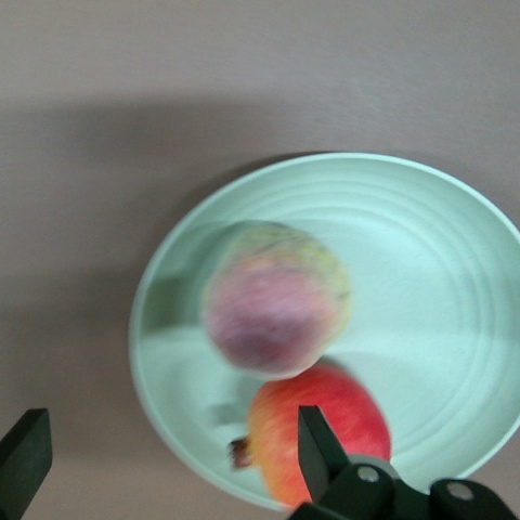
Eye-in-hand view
**In the image from the wrist camera, what shift lines the gripper up on the pale green plate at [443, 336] in inches? Round it. Reply in plain English.**
Just 6 in to the right and 0 in up.

**How far must the jaws travel forward to reach the level of the pale green plate in inches? Round it. Reply in plain English.**
About 3 in, forward only.

